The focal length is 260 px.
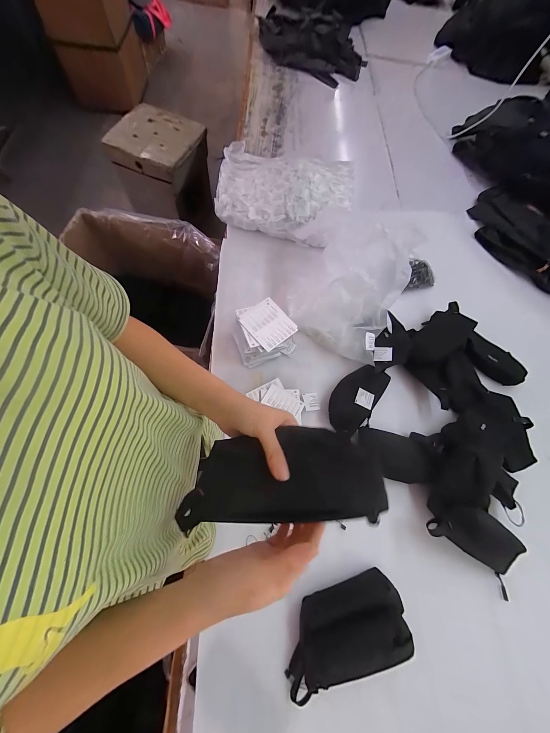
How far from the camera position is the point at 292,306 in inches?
26.45

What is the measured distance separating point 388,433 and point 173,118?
1.853 meters

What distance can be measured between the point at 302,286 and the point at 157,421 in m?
0.499

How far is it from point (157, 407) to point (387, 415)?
1.747 feet

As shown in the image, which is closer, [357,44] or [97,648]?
[97,648]

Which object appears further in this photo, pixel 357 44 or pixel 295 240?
pixel 357 44

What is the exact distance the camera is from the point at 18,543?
15.7cm

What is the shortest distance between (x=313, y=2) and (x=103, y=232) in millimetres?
1623

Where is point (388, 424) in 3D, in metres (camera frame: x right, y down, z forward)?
(0.266, 0.137, 0.613)

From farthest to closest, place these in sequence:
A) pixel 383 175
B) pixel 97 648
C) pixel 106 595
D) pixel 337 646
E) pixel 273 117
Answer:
pixel 383 175, pixel 273 117, pixel 337 646, pixel 97 648, pixel 106 595

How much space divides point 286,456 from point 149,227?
1086 millimetres

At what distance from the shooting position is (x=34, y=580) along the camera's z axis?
0.157m

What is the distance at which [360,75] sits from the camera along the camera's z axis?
124.9 cm

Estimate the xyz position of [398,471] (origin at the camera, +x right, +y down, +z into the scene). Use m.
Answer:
(0.267, 0.227, 0.565)

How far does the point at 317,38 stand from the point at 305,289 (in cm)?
132.7

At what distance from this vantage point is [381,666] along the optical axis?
441 mm

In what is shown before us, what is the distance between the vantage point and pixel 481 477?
48.5 cm

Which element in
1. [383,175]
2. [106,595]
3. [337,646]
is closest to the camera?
[106,595]

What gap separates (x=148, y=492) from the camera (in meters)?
0.257

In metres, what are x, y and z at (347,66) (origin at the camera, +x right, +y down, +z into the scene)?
(0.327, -1.344, 1.174)

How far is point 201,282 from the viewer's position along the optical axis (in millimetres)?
1186

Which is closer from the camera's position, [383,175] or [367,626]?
[367,626]

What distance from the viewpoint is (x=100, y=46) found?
173.9cm
